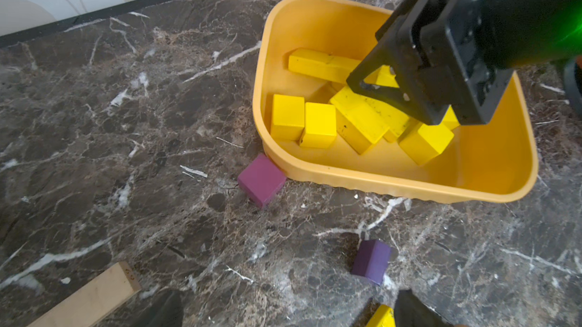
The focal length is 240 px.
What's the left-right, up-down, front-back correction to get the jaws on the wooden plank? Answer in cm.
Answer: 14.8 centimeters to the left; 7.2 centimeters down; 3.9 centimeters forward
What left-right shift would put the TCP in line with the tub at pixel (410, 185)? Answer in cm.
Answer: 8.9 centimeters to the right
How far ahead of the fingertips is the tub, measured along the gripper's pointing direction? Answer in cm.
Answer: roughly 8.7 centimeters
